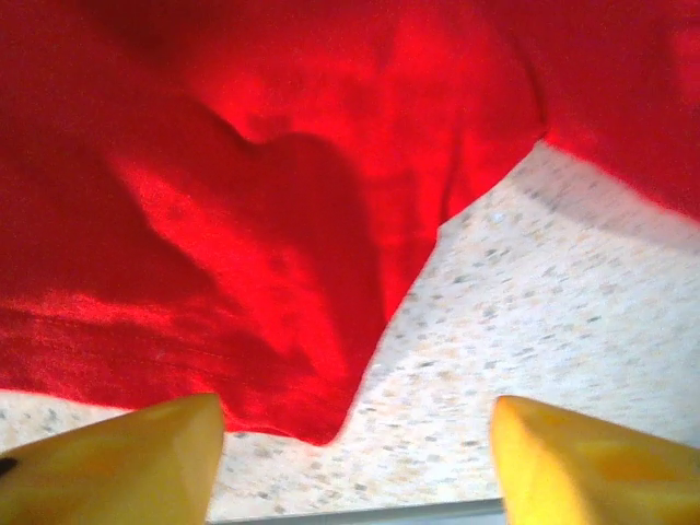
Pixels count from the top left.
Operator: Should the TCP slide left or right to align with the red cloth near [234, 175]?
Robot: left
